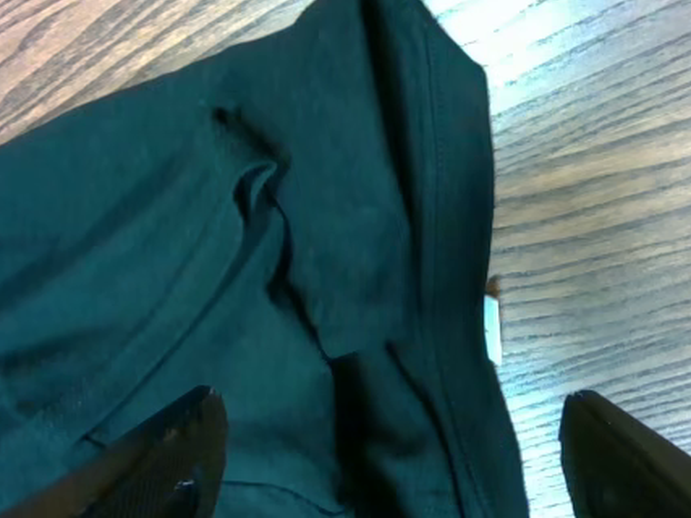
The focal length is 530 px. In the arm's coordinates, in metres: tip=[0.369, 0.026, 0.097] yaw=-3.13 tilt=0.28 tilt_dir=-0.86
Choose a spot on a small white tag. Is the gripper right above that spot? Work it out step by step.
Small white tag: at (491, 308)
Spot straight below the gripper: (441, 268)
Error right in the picture ≈ 0.018 m
Error up in the picture ≈ -0.016 m
Picture right, in the arm's axes = (cos(yaw), sin(yaw)) = (cos(-3.13), sin(-3.13)) = (-1.000, -0.012)
Picture up, in the arm's axes = (-sin(yaw), cos(yaw)) = (0.012, -1.000)
Move = error right × picture right + error up × picture up = 0.018 × (-1.000, -0.012) + (-0.016) × (0.012, -1.000) = (-0.018, 0.016) m
Goal = tip + move = (0.369, 0.026) + (-0.018, 0.016) = (0.351, 0.042) m
Distance to move = √((-0.018)² + 0.016²) = 0.024 m
Lined up (within 0.02 m)? 0.024 ≥ 0.02, so no
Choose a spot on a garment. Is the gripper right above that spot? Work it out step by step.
Garment: at (222, 235)
Spot straight below the gripper: (441, 268)
Error right in the picture ≈ -0.079 m
Error up in the picture ≈ 0.010 m
Picture right, in the arm's axes = (cos(yaw), sin(yaw)) = (cos(-3.13), sin(-3.13)) = (-1.000, -0.012)
Picture up, in the arm's axes = (-sin(yaw), cos(yaw)) = (0.012, -1.000)
Move = error right × picture right + error up × picture up = -0.079 × (-1.000, -0.012) + 0.010 × (0.012, -1.000) = (0.079, -0.009) m
Goal = tip + move = (0.369, 0.026) + (0.079, -0.009) = (0.448, 0.017) m
Distance to move = √(0.079² + (-0.009)²) = 0.080 m
Lined up (within 0.02 m)? 0.080 ≥ 0.02, so no
